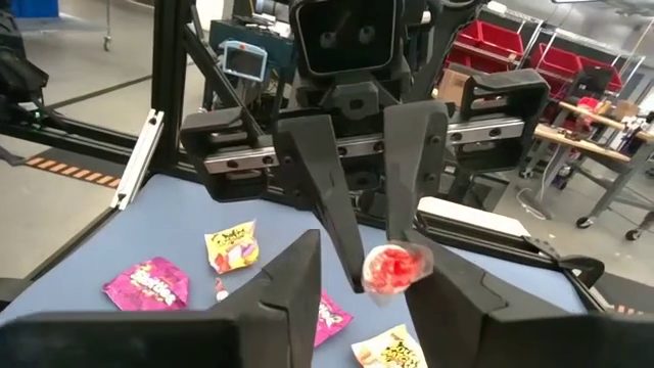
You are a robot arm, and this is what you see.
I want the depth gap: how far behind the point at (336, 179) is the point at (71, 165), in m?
1.67

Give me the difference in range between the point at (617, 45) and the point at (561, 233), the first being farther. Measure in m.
0.92

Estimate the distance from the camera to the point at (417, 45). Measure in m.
0.27

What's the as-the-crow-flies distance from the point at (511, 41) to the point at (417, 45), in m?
4.51

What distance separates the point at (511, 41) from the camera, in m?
3.93

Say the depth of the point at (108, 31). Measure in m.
4.23

